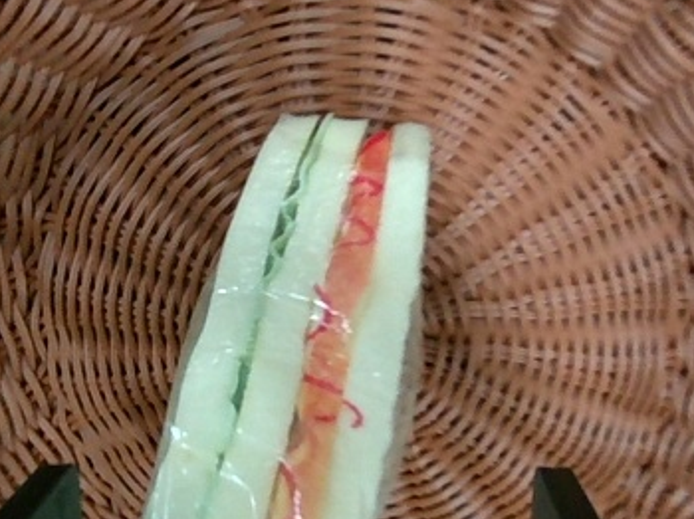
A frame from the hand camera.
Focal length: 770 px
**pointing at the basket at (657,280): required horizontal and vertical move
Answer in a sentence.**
Move 0.103 meters right and 0.024 meters up.

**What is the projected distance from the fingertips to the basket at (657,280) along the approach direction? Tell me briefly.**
Estimated 0.084 meters.

